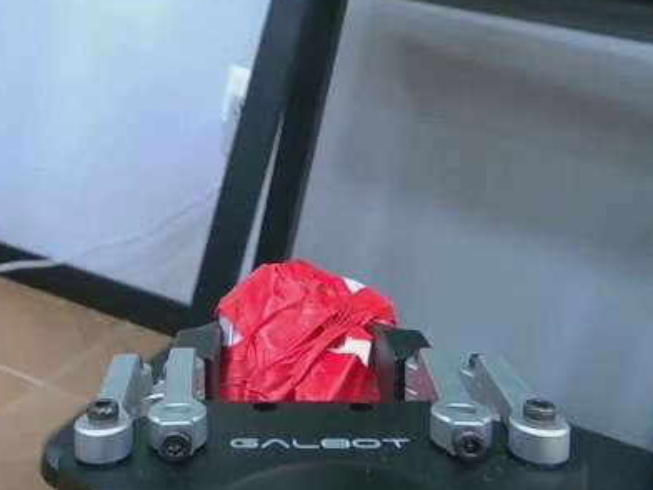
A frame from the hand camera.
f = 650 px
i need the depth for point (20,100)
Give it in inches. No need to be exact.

40in, roughly.

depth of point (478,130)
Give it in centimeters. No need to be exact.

Around 87cm.

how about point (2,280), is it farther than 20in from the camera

Yes

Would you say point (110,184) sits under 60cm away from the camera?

No

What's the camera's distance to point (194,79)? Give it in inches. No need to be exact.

37in, roughly.

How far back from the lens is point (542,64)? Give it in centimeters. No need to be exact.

I'd estimate 83cm.

